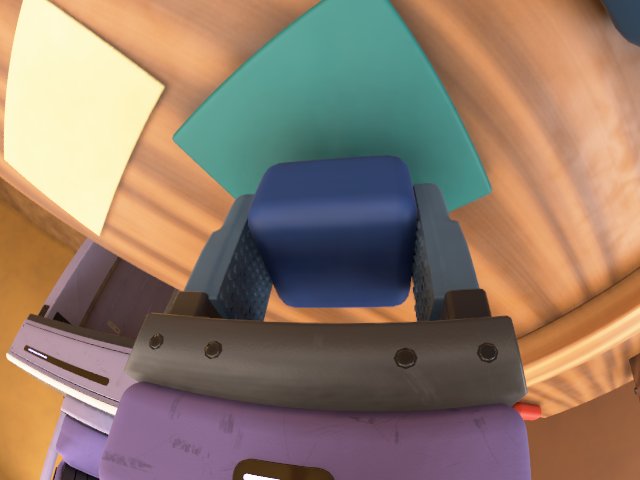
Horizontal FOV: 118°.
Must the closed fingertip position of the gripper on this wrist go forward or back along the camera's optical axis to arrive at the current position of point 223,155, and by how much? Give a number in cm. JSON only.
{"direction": "forward", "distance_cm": 2.6}

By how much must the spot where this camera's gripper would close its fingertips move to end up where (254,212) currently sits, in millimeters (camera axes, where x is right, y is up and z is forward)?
(-30, 2, -27)

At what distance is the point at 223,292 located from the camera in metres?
0.091

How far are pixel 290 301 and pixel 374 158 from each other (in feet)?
0.228

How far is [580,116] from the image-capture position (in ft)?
0.411

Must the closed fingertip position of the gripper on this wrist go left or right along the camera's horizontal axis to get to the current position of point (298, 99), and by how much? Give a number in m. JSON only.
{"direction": "left", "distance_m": 0.018}

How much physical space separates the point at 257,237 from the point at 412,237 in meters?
0.054

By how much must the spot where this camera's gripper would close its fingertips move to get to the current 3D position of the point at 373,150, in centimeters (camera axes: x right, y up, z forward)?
(1.8, 3.7, 1.6)

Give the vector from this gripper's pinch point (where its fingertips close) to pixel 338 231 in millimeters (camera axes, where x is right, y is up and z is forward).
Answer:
(-2, -4, -30)

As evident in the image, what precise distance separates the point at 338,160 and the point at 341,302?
0.192 feet

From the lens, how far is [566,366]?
272 mm

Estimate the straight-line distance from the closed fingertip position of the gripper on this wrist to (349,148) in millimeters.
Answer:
42

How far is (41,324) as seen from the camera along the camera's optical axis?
1.741ft

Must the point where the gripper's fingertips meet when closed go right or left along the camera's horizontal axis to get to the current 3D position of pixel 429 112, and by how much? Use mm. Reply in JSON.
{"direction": "right", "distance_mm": 42}

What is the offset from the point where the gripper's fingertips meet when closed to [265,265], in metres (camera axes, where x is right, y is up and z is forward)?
(-0.030, -0.017, -0.008)

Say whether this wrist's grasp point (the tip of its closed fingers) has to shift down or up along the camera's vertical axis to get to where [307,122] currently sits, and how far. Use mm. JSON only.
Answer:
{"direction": "up", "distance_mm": 49}

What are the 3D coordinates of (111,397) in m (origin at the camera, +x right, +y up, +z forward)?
(-0.349, -0.264, 0.392)

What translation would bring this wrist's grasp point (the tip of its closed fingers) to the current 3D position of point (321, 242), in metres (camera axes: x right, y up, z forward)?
(-0.007, -0.008, -0.026)

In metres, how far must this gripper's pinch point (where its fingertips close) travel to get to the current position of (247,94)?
0.074

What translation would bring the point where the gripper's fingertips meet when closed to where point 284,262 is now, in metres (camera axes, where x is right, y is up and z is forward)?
(-0.021, -0.015, -0.016)
